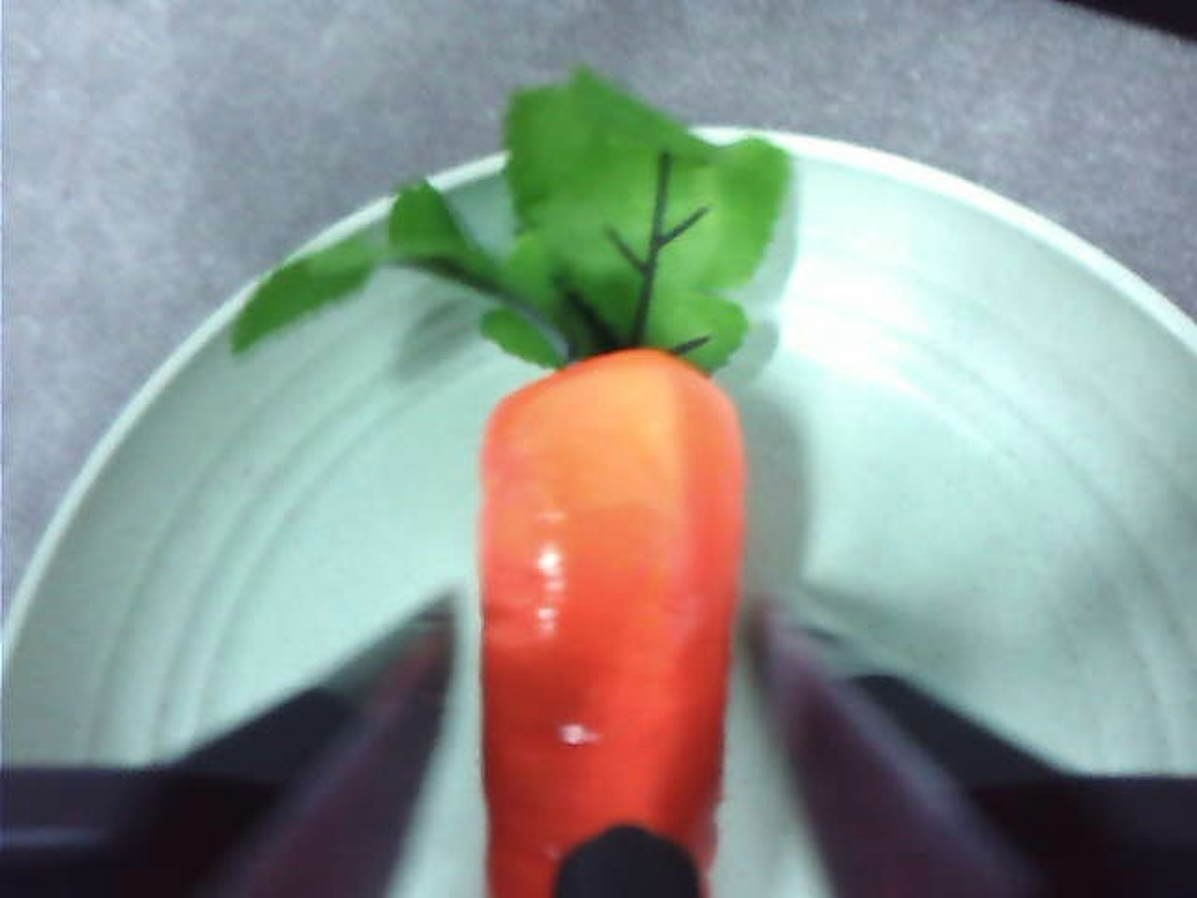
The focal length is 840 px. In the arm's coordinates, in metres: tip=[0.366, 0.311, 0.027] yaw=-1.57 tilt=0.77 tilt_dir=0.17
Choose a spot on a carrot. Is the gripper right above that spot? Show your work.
Carrot: at (612, 459)
Where the gripper would land: (612, 609)
Gap right in the image ≈ 0.005 m
Gap up in the image ≈ 0.012 m
Image right, in the arm's axes = (cos(yaw), sin(yaw)) = (cos(-1.57), sin(-1.57)) = (0.001, -1.000)
Image up, in the arm's axes = (-sin(yaw), cos(yaw)) = (1.000, 0.001)
Move = gap right × image right + gap up × image up = 0.005 × (0.001, -1.000) + 0.012 × (1.000, 0.001) = (0.012, -0.005) m
Target = tip + move = (0.366, 0.311) + (0.012, -0.005) = (0.378, 0.306) m
Length of the move = √(0.012² + (-0.005)²) = 0.013 m
Lined up (within 0.02 m)? 0.013 < 0.02, so yes
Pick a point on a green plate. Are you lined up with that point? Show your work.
Green plate: at (966, 393)
Where the gripper would land: (612, 609)
Gap right in the image ≈ 0.059 m
Gap up in the image ≈ 0.035 m
Image right, in the arm's axes = (cos(yaw), sin(yaw)) = (cos(-1.57), sin(-1.57)) = (0.001, -1.000)
Image up, in the arm's axes = (-sin(yaw), cos(yaw)) = (1.000, 0.001)
Move = gap right × image right + gap up × image up = 0.059 × (0.001, -1.000) + 0.035 × (1.000, 0.001) = (0.035, -0.059) m
Target = tip + move = (0.366, 0.311) + (0.035, -0.059) = (0.401, 0.252) m
Length of the move = √(0.035² + (-0.059)²) = 0.069 m
Lined up (within 0.02 m)? 0.069 ≥ 0.02, so no
